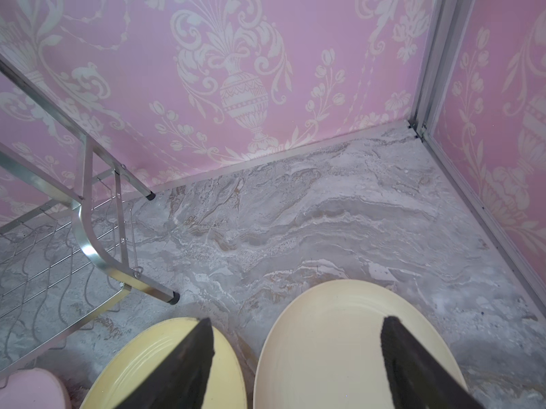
How far from the camera would you say the spot at (130, 162) is in millimeters?

494 mm

How much distance separates the camera from the spot at (352, 316) in millimeters?

270 mm

How far is the spot at (392, 270) away from the spot at (130, 162) in millimeters?

511 mm

the camera and the spot at (392, 270) more than 400 mm apart? Reply YES or NO.

NO

Say which is nearer to the lens: the spot at (274, 204) or the spot at (463, 303).

The spot at (463, 303)

I'm trying to figure out if the spot at (169, 252) or the spot at (491, 182) is closer to the camera. Which?

The spot at (491, 182)

Please determine how far apart the spot at (352, 316) and the spot at (463, 303) are. (in millimeters)

126 mm

